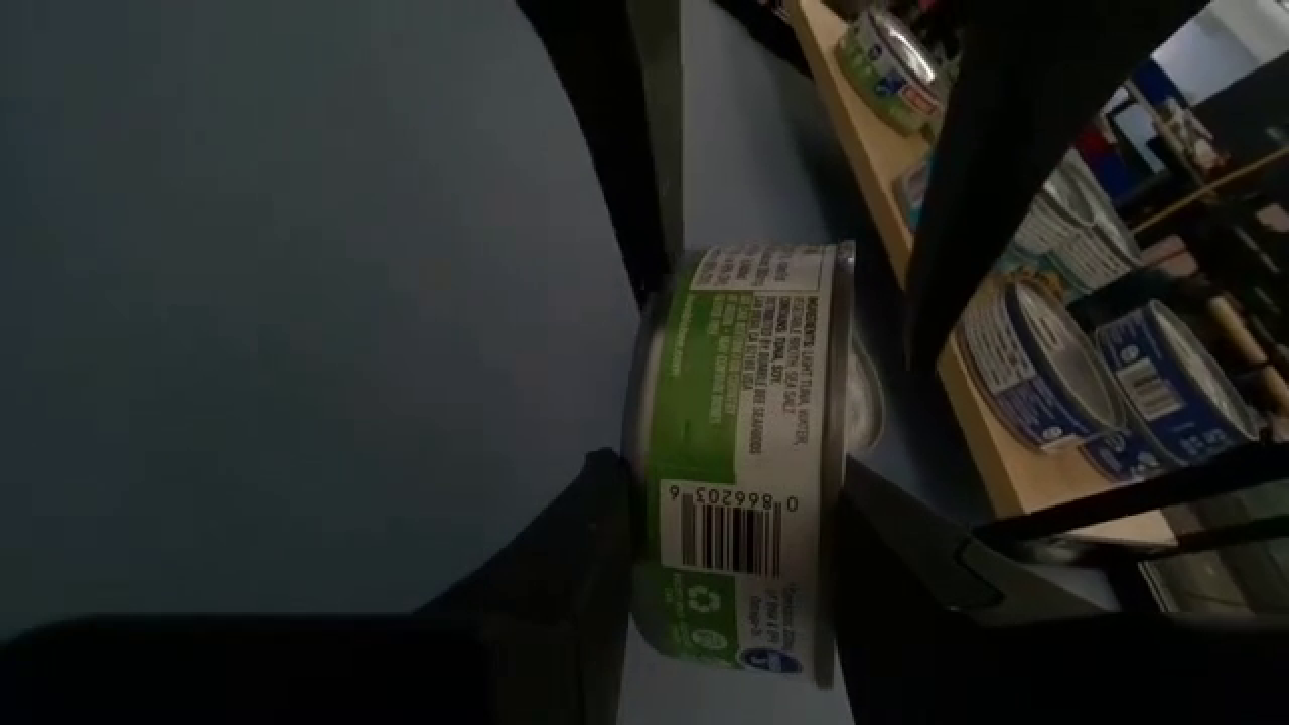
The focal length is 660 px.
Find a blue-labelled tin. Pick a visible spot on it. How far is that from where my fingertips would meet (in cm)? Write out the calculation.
Where the fingertips would meet: pixel (711, 478), depth ~ 10.9 cm
Blue-labelled tin: pixel (1044, 381), depth ~ 28.9 cm
Forward = object depth - fingertip depth = 28.9 - 10.9 = 18.0 cm
Right of the fingertips ~ 16.5 cm
Down from the fingertips ~ -1.2 cm
Distance = sqrt(forward**2 + right**2 + down**2) = sqrt(18.0**2 + 16.5**2 + (-1.2)**2) = 24.4 cm
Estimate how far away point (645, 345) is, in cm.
10.3
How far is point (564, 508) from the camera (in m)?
0.082
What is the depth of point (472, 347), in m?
0.197
